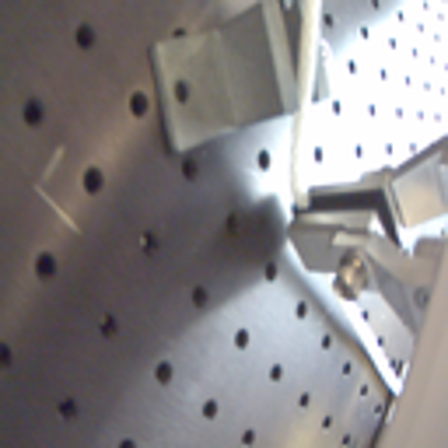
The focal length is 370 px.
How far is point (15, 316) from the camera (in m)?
0.10
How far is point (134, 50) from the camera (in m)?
0.11
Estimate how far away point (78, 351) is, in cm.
10.6
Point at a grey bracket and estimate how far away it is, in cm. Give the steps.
Pixel: (211, 85)
Edges: (161, 99), (289, 52)
Apparent span = √((289 − 161)² + (99 − 52)²) = 136 px
True span ≈ 4.4 cm
Distance = focal length × true span / apparent span = 370 × 4.4 / 136 = 12.0 cm
